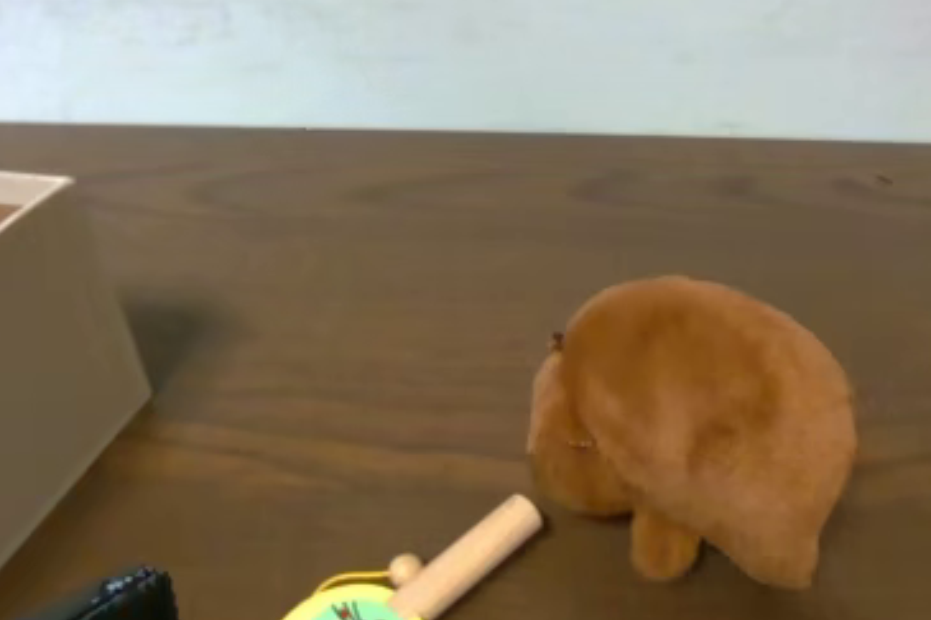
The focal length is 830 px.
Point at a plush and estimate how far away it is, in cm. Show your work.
Position in the image: (695, 419)
Endpoints: (534, 377), (842, 488)
Apparent size = sqrt((842 - 534)^2 + (488 - 377)^2) = 327 px
Physical size ≈ 10.6 cm
Depth = focal length * physical size / apparent size = 830 * 10.6 / 327 = 26.9 cm
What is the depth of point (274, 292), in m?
0.421
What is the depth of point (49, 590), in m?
0.275
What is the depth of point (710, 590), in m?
0.274
